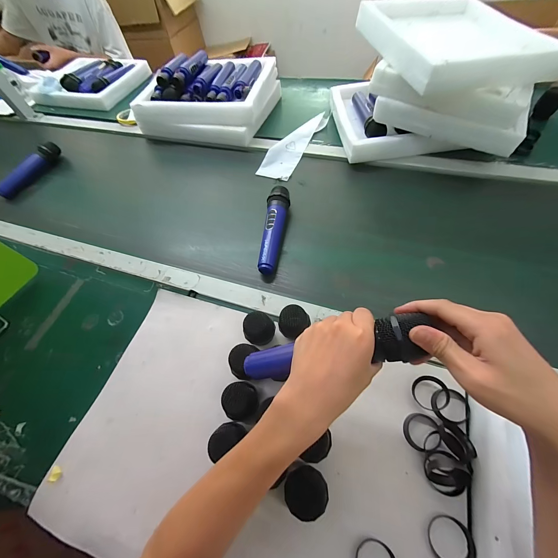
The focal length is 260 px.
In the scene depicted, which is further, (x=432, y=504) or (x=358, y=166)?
(x=358, y=166)

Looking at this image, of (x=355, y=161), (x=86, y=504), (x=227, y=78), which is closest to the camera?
(x=86, y=504)

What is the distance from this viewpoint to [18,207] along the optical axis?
27.81 inches

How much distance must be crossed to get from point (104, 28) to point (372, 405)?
72.33 inches

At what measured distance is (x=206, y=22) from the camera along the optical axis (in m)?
2.027

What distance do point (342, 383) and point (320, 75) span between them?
2630 mm

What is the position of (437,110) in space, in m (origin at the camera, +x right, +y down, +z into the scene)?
(0.321, -0.340, 0.522)

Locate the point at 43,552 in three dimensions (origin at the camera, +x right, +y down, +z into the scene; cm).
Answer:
(-57.8, 67.0, 63.5)

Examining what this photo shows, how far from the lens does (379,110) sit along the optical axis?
0.567 meters

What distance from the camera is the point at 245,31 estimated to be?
2062 millimetres

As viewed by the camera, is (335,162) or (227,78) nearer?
(335,162)

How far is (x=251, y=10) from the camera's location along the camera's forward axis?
77.77 inches

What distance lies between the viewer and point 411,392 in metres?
0.354

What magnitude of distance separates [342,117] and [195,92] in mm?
416

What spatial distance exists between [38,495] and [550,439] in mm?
571

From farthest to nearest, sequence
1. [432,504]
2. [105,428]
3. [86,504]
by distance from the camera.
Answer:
[105,428] > [86,504] > [432,504]

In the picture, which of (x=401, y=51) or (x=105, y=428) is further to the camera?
(x=401, y=51)

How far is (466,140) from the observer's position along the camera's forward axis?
531mm

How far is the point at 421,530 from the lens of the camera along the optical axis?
29.3cm

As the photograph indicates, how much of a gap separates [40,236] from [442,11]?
1.113m

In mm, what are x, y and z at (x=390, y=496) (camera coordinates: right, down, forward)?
(135, 264, 314)

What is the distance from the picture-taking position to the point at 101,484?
0.346 m

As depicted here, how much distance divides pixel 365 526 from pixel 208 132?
0.873m
